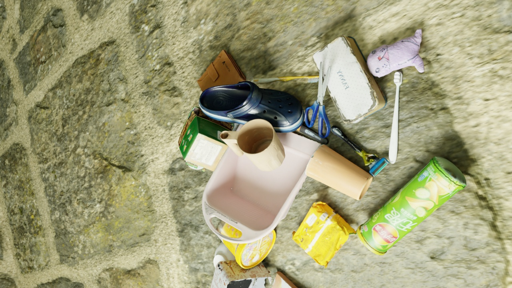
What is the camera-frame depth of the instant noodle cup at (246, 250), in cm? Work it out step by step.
Edge pixels: (218, 230), (275, 230)
Real size across the line of sight: about 14.4 cm
Apparent size = 275 - 218 = 57 px
Focal length: about 370 px
Depth = focal length * real size / apparent size = 370 * 14.4 / 57 = 93.5 cm
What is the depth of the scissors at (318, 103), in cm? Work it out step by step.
Edge pixels: (321, 62), (320, 137)
Real size across the line of sight: about 16.1 cm
Apparent size = sqrt((321 - 320)^2 + (137 - 62)^2) = 75 px
Depth = focal length * real size / apparent size = 370 * 16.1 / 75 = 79.4 cm
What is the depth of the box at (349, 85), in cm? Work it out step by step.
Edge pixels: (329, 42), (368, 116)
Real size across the line of sight: about 16.9 cm
Apparent size = sqrt((368 - 329)^2 + (116 - 42)^2) = 84 px
Depth = focal length * real size / apparent size = 370 * 16.9 / 84 = 74.4 cm
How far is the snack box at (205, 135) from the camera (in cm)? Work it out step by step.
Edge pixels: (215, 120), (191, 168)
Real size across the line of sight: about 13.0 cm
Apparent size = sqrt((215 - 191)^2 + (168 - 120)^2) = 54 px
Depth = focal length * real size / apparent size = 370 * 13.0 / 54 = 89.1 cm
